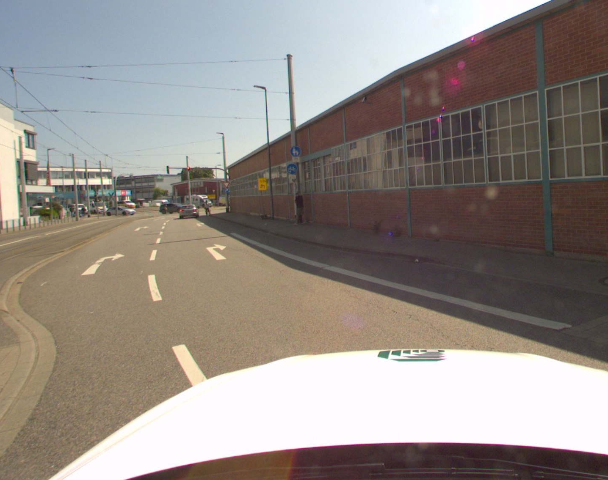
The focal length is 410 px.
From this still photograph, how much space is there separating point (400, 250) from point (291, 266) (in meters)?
2.77

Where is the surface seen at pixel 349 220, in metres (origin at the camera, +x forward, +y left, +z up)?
(17.56, -2.00, 0.83)

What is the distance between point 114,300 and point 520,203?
8274 mm

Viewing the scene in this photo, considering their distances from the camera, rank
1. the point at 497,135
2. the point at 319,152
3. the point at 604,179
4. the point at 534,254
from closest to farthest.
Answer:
the point at 604,179, the point at 534,254, the point at 497,135, the point at 319,152

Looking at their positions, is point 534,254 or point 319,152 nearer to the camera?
point 534,254

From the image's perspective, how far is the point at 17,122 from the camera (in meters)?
53.2

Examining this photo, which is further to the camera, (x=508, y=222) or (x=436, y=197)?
(x=436, y=197)

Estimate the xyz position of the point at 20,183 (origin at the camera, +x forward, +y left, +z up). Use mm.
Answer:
(50422, 28045, 6130)

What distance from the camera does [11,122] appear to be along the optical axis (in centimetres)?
4952

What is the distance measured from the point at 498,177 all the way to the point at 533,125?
5.19 feet

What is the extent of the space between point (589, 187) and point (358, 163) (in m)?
9.84

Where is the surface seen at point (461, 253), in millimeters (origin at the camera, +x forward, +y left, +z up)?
(9412, -3786, -355)

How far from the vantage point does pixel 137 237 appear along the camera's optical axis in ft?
79.1

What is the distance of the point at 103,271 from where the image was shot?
39.5ft

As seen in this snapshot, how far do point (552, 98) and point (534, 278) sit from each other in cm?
406

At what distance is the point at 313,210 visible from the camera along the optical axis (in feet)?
72.6

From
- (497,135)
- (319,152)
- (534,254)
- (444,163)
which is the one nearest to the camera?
(534,254)

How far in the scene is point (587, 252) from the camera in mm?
7245

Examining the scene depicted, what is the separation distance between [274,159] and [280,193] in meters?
2.65

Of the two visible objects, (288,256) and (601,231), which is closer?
(601,231)

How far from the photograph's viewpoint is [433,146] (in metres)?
12.1

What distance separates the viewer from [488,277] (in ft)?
23.2

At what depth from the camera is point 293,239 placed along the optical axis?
16683 mm
